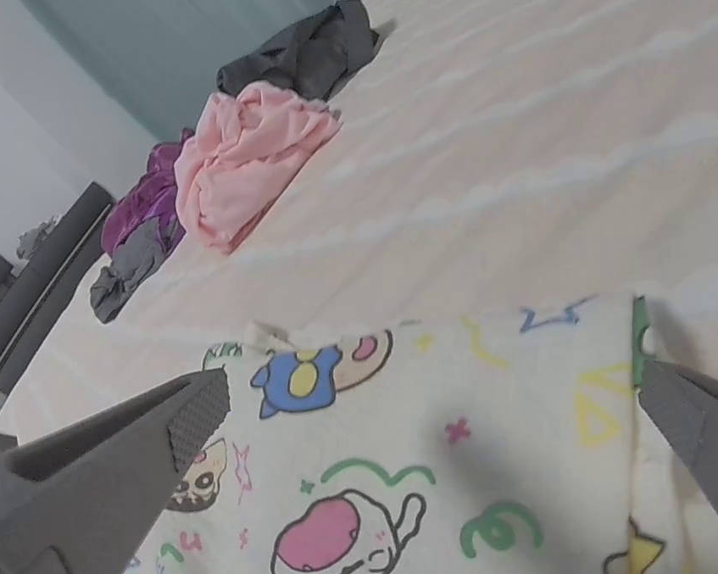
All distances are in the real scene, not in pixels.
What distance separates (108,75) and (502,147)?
105.11 inches

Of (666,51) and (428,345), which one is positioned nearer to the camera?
(428,345)

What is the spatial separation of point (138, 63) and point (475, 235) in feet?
7.970

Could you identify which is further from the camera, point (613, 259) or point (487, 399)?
point (613, 259)

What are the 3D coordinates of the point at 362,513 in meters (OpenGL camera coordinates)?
(0.000, -0.068, -0.132)

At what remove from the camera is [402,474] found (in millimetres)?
130

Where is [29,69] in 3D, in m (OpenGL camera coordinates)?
(-1.894, 1.048, -1.963)

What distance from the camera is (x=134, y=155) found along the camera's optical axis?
95.24 inches

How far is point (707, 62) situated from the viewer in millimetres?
151

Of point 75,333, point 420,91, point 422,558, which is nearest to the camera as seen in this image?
point 422,558

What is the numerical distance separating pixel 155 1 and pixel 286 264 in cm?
199.1

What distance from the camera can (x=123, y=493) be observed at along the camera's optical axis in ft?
0.226

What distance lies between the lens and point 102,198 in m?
2.309

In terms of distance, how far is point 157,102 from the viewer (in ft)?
7.235

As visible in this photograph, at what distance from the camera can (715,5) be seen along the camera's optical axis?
158 millimetres

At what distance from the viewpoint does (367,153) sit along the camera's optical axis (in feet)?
1.156

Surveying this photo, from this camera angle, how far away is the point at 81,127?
2.206 m

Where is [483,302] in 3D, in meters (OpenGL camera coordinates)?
(0.053, -0.008, -0.188)

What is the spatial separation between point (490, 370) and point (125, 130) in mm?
2807

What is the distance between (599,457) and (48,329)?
2.572 meters

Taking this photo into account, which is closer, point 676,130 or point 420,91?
point 676,130

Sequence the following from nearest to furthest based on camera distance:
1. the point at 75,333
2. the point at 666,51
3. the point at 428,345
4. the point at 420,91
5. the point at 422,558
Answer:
the point at 422,558, the point at 428,345, the point at 666,51, the point at 420,91, the point at 75,333

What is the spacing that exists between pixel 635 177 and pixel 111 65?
2.684m
